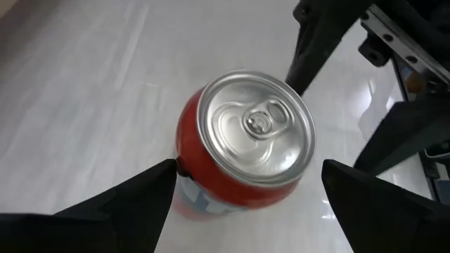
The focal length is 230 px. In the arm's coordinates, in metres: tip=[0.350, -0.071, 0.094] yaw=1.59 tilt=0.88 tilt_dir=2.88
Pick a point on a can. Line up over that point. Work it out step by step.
Can: pixel (246, 141)
Spot straight below the gripper: (248, 168)
Offset right in the image ≈ -0.012 m
Offset up in the image ≈ 0.001 m
Image right, in the arm's axes = (cos(yaw), sin(yaw)) = (cos(1.59), sin(1.59)) = (-0.019, 1.000)
Image up, in the arm's axes = (-sin(yaw), cos(yaw)) = (-1.000, -0.019)
Move = offset right × image right + offset up × image up = -0.012 × (-0.019, 1.000) + 0.001 × (-1.000, -0.019) = (-0.001, -0.012) m
Goal = tip + move = (0.350, -0.071) + (-0.001, -0.012) = (0.349, -0.083) m
Distance to move = √((-0.001)² + (-0.012)²) = 0.012 m
Lined up already (within 0.02 m)? 0.012 < 0.02, so yes
